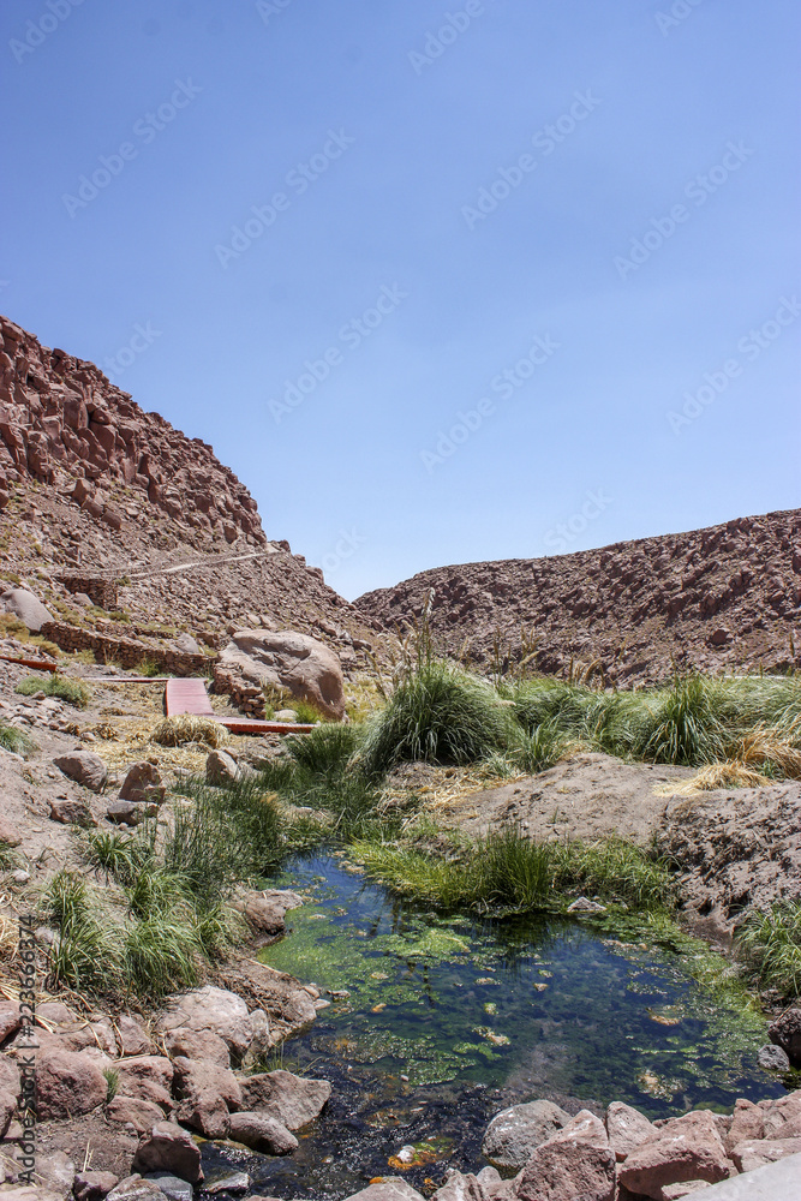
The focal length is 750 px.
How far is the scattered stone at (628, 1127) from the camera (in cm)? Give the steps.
Edges: (608, 1105), (640, 1145)
True span ≈ 18.1 cm
Span in the image = √((640 − 608)² + (1145 − 1105)²) = 51 px
Distance = focal length × true span / span in the image = 750 × 18.1 / 51 = 266.2 cm
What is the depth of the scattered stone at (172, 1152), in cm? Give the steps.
Edges: (133, 1161), (203, 1176)
True span ≈ 24.5 cm
Span in the image = √((203 − 133)² + (1176 − 1161)²) = 72 px
Distance = focal length × true span / span in the image = 750 × 24.5 / 72 = 255.2 cm
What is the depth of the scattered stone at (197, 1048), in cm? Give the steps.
Edges: (164, 1037), (229, 1052)
True span ≈ 28.7 cm
Span in the image = √((229 − 164)² + (1052 − 1037)²) = 67 px
Distance = focal length × true span / span in the image = 750 × 28.7 / 67 = 321.3 cm
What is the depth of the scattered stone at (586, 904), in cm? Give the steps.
Edges: (567, 907), (605, 907)
True span ≈ 27.9 cm
Span in the image = 605 − 567 = 38 px
Distance = focal length × true span / span in the image = 750 × 27.9 / 38 = 550.7 cm
